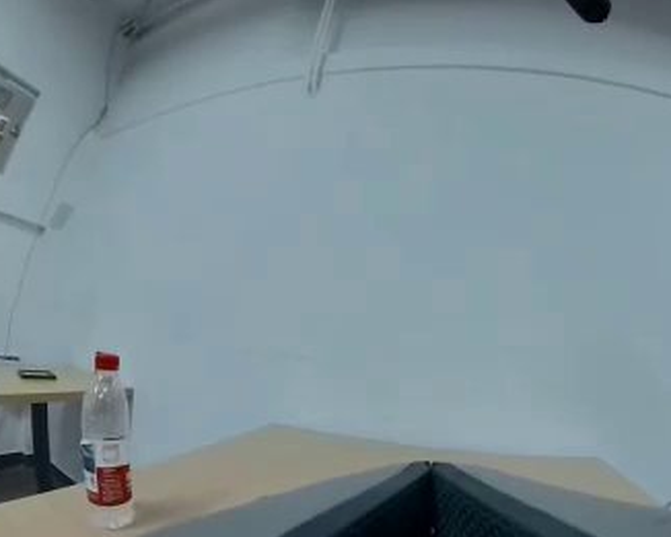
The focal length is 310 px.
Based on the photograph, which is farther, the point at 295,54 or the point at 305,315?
the point at 295,54

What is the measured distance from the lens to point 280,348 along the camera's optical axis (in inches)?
42.31

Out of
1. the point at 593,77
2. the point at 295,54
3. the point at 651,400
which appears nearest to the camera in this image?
the point at 651,400

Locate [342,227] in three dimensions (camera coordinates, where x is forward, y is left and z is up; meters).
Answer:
(1.103, -0.023, 0.143)

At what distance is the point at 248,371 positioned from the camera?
1.105 m

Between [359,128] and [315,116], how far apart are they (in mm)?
218

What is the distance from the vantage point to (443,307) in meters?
0.903

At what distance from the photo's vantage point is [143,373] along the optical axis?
4.307ft

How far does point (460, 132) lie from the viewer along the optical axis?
104.1cm

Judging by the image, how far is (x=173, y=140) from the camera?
5.314 feet

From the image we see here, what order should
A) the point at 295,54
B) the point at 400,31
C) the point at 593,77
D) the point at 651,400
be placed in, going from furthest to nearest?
the point at 295,54 > the point at 400,31 > the point at 593,77 > the point at 651,400

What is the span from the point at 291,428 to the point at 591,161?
1.375m

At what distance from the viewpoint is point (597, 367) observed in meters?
0.673

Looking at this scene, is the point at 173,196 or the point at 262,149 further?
the point at 173,196

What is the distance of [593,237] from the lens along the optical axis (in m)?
0.773

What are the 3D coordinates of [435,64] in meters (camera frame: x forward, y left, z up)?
(1.168, -0.366, 0.872)

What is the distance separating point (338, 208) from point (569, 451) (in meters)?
1.110

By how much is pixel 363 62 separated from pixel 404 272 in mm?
995

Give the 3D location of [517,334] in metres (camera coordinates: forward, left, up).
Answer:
(0.796, -0.533, -0.191)

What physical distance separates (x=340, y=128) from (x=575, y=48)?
1.114 m

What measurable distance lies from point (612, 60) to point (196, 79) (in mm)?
2131

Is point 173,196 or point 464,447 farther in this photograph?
point 173,196

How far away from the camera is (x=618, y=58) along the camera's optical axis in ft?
2.949
